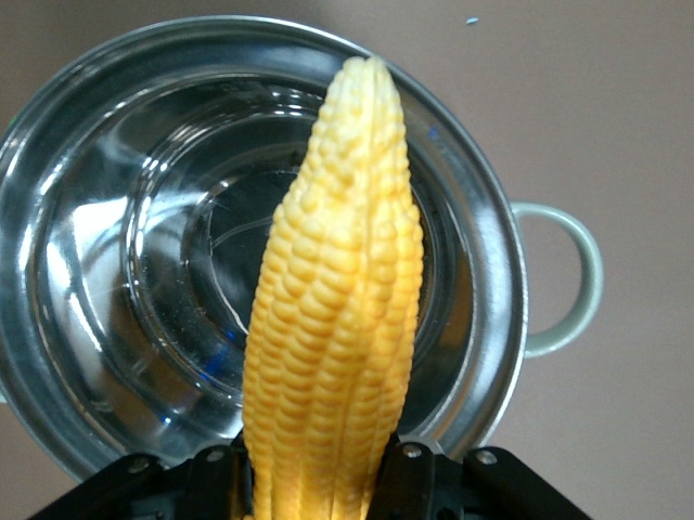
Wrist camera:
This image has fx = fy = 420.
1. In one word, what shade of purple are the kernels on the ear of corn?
Yellow.
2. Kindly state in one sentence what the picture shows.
The picture shows an ear of corn held by a gripper over an empty-looking metal pot.
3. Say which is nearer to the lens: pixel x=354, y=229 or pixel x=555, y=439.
pixel x=354, y=229
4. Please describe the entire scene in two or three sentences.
A yellow ear of corn is held upright in the frame by black gripper jaws at the bottom edge. Behind it is a shiny, round metal pot with a pale handle visible on the right. The pot rests on a plain brownish surface, on which a tiny pale speck can be seen near the top.
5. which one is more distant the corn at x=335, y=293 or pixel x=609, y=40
pixel x=609, y=40
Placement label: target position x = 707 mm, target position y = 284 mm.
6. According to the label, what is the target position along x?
The target position along x is 707 mm.
